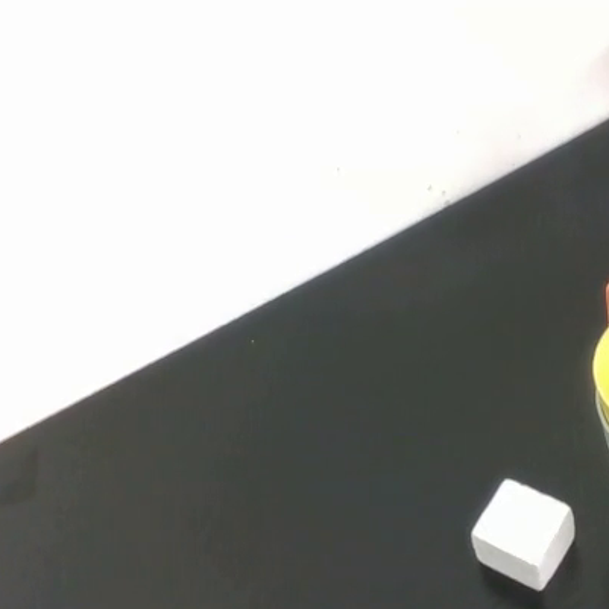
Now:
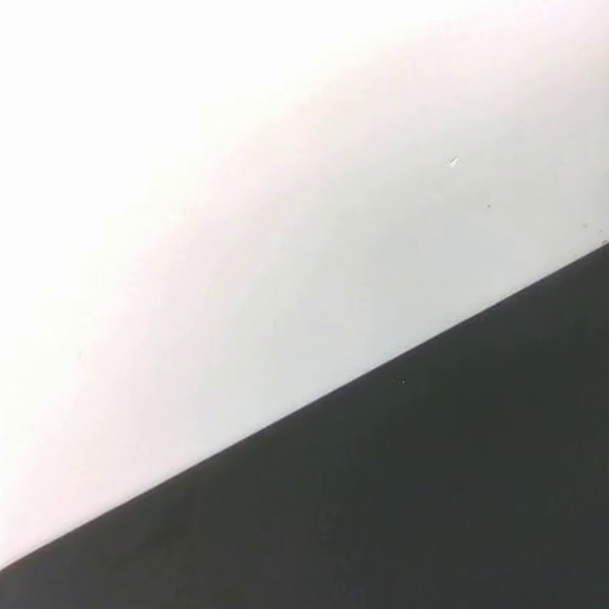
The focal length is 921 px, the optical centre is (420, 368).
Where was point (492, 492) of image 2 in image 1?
[339, 458]
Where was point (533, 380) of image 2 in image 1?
[378, 344]
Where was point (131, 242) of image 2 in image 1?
out of view
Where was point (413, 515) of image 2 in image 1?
[262, 480]
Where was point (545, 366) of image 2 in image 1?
[390, 330]
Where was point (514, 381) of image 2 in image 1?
[359, 345]
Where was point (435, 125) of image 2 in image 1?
[283, 89]
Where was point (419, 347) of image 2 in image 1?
[266, 303]
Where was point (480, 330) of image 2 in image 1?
[327, 288]
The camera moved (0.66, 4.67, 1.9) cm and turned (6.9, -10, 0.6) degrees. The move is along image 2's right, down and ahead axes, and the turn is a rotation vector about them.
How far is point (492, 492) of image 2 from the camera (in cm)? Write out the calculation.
In image 1: (339, 458)
Lens distortion: small
Corrected for the turn = (339, 458) rotated by (-6.9, 10, -0.6) degrees = (502, 572)
Disparity in y = 572 − 492 = 80 px
Pixels from centre = 572 − 368 = 204 px
Depth = (focal length × move down − pixels from centre × move ahead) / disparity = (921 × 4.67 − 204 × 1.9) / 80 = (4301.07 − 387.6) / 80 = 3913.47 / 80 = 48.9 cm
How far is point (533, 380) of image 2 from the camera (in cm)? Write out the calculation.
In image 1: (378, 344)
Lens distortion: small
Corrected for the turn = (378, 344) rotated by (-6.9, 10, -0.6) degrees = (540, 455)
Disparity in y = 455 − 380 = 75 px
Pixels from centre = 455 − 368 = 87 px
Depth = (focal length × move down − pixels from centre × move ahead) / disparity = (921 × 4.67 − 87 × 1.9) / 75 = (4301.07 − 165.3) / 75 = 4135.77 / 75 = 55.1 cm
